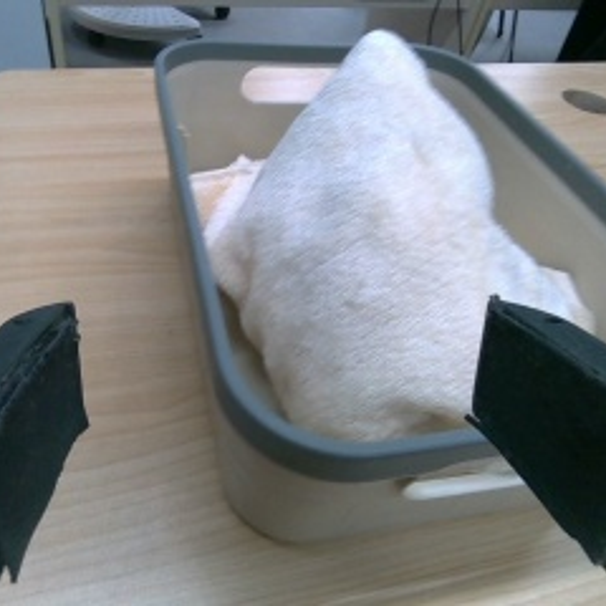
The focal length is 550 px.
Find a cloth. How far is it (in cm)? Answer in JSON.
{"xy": [374, 253], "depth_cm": 18.1}
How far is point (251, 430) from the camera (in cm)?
15.5
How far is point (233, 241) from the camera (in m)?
0.247
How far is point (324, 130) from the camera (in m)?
0.218
